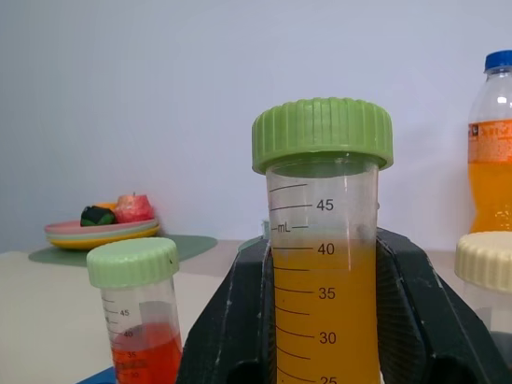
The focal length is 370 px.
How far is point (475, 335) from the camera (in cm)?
6.0
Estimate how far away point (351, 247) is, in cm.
8.0
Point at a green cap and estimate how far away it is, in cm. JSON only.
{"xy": [318, 125], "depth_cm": 7.5}
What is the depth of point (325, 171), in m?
0.08
